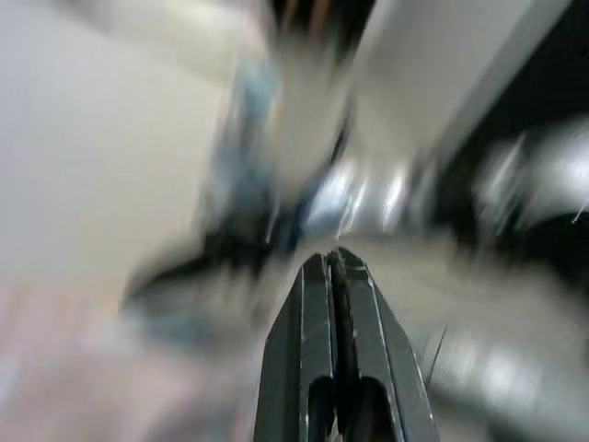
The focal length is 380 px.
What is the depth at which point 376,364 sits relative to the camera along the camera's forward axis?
0.066 m

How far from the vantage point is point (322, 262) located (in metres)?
0.094

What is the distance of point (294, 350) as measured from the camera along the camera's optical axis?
70 mm

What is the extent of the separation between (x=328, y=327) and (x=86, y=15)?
100.2 centimetres

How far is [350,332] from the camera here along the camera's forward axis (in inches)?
2.78

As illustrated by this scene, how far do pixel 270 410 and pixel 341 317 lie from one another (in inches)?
0.86

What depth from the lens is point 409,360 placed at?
0.069m

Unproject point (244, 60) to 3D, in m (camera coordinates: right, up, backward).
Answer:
(-0.117, 0.354, -0.833)

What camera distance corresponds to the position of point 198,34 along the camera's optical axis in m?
0.830

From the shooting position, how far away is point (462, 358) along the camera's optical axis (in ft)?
1.271

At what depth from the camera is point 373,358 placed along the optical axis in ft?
0.220

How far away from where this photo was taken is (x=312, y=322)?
0.074m

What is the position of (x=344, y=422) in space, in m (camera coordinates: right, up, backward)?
(0.009, -0.037, -0.068)

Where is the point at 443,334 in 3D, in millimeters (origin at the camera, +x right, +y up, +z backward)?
(154, -121, -397)
